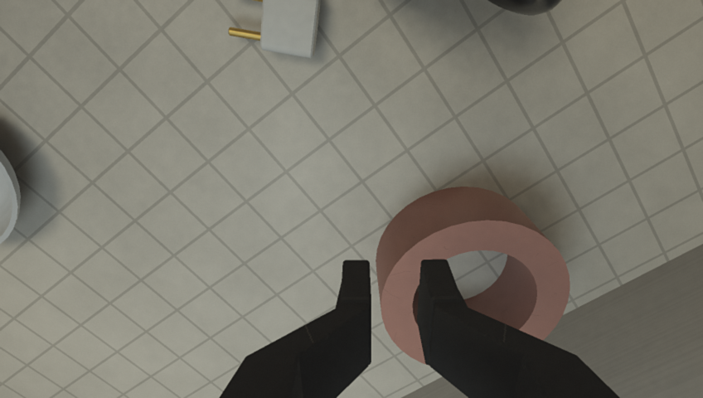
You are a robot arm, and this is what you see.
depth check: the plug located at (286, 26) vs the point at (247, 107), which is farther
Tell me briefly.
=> the point at (247, 107)
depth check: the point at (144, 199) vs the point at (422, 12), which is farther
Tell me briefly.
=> the point at (144, 199)
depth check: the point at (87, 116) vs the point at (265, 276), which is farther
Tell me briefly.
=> the point at (265, 276)
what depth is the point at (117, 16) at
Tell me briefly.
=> Somewhere near 21 centimeters.
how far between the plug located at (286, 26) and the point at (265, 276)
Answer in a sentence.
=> I get 17 centimeters.
